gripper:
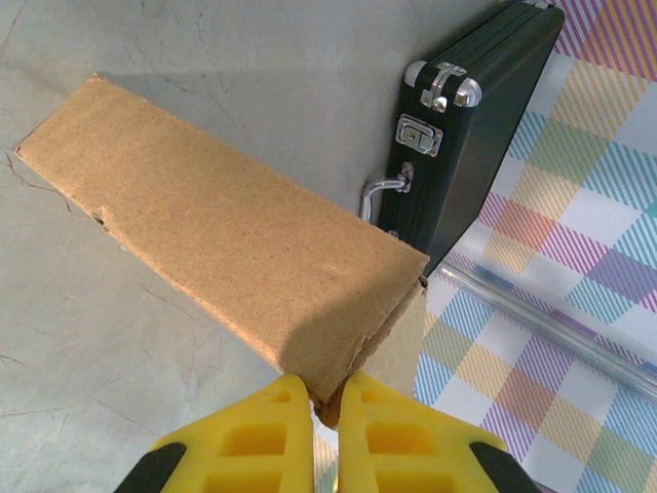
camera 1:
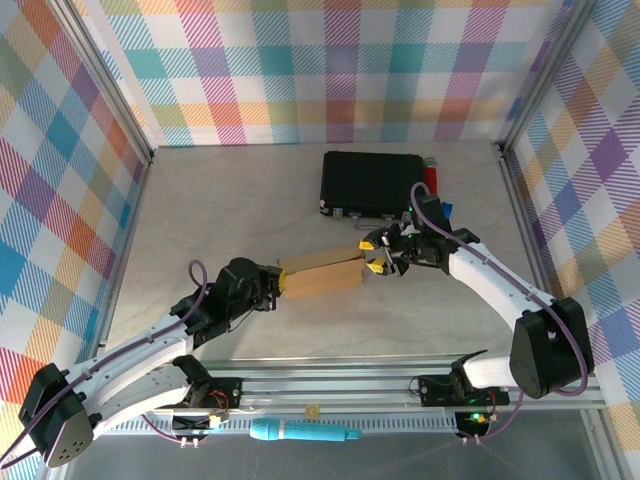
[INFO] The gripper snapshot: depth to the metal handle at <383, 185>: 37.6cm
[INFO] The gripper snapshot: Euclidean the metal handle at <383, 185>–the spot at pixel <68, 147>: 28.3cm
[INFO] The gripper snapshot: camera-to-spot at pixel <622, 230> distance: 61.5cm
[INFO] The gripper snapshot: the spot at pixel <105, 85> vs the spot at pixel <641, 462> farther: the spot at pixel <641, 462>
